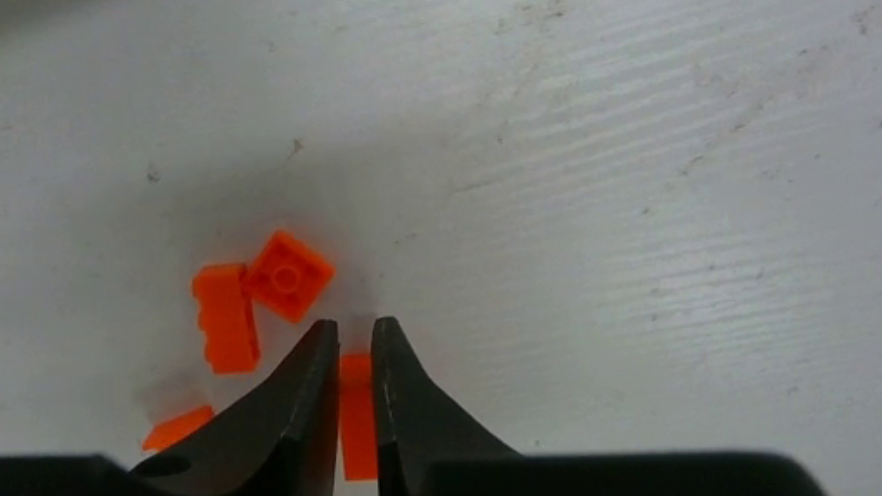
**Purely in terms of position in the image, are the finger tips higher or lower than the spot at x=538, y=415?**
higher

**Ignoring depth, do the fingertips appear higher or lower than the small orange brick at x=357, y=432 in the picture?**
higher

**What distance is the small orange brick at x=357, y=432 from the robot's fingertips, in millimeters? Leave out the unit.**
23

